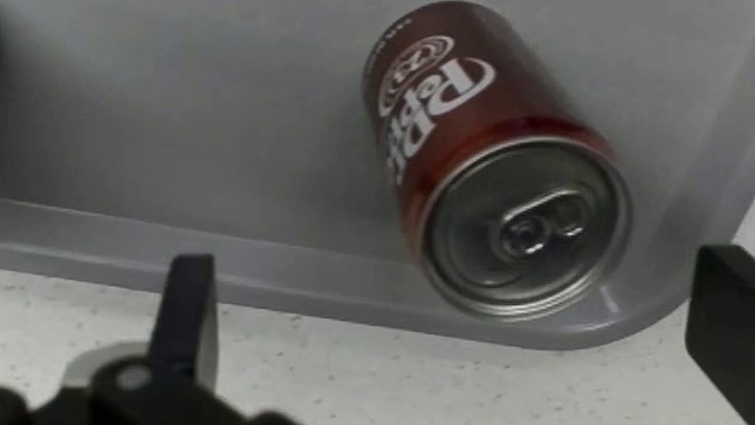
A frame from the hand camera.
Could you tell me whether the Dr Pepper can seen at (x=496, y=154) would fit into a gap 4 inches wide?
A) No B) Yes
B)

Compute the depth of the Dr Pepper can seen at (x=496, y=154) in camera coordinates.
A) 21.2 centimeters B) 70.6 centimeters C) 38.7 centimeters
A)

